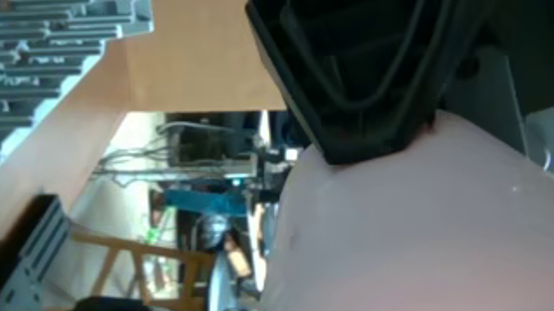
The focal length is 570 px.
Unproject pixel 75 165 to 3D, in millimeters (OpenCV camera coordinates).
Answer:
(-258, 13, 706)

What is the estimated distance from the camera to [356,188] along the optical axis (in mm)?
103

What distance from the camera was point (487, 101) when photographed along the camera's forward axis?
0.171 metres

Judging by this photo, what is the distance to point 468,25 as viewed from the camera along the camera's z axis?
13.7 centimetres

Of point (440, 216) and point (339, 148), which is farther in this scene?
point (339, 148)

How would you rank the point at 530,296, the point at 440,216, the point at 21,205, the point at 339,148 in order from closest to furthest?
the point at 530,296
the point at 440,216
the point at 339,148
the point at 21,205

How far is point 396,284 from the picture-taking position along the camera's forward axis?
7.2cm

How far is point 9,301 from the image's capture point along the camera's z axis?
515 mm

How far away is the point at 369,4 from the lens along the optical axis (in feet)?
0.484

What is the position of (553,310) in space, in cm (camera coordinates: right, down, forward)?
(2.9, 1.6, 6.0)

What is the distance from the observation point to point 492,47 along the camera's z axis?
0.166m

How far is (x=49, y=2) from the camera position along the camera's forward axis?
55.1 centimetres

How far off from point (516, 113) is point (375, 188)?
0.091m

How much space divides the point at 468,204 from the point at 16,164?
56.5 cm

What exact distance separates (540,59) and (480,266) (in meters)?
0.125

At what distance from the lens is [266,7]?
5.81 inches

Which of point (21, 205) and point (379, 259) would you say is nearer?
point (379, 259)

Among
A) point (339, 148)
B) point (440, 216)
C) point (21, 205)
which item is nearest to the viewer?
point (440, 216)

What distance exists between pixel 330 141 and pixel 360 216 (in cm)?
2.3

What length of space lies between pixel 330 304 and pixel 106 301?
424mm

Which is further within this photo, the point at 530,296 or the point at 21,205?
the point at 21,205

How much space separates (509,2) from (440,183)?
3.97 inches

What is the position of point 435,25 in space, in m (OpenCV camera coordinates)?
(0.034, -0.029, 0.125)
